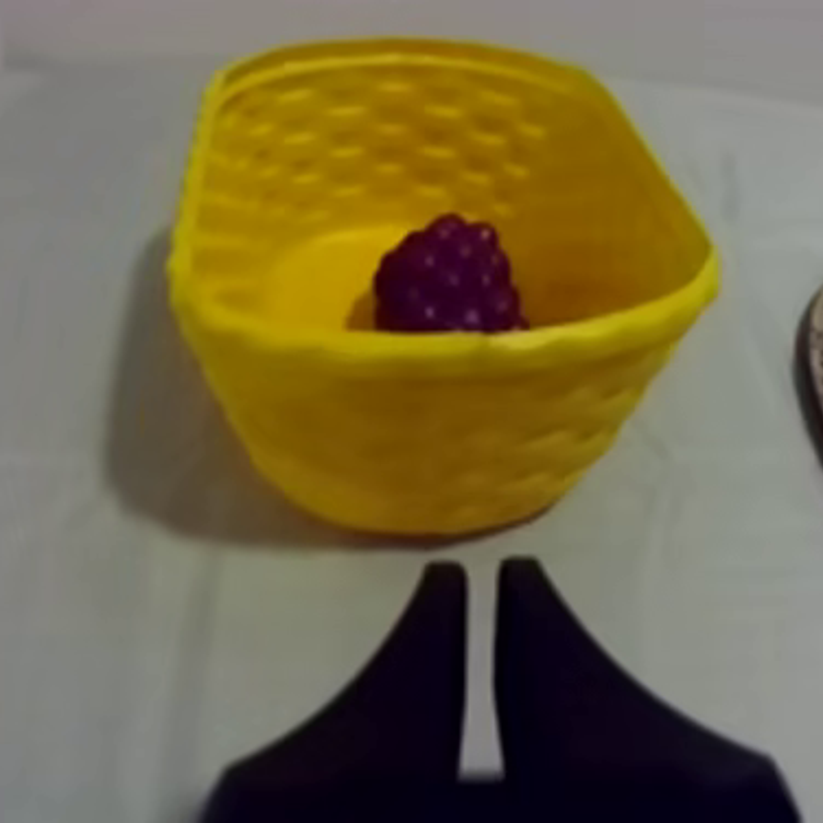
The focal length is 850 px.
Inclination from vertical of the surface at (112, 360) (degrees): 90
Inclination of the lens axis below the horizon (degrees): 47
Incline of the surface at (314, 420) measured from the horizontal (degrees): 83
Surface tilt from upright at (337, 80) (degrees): 5
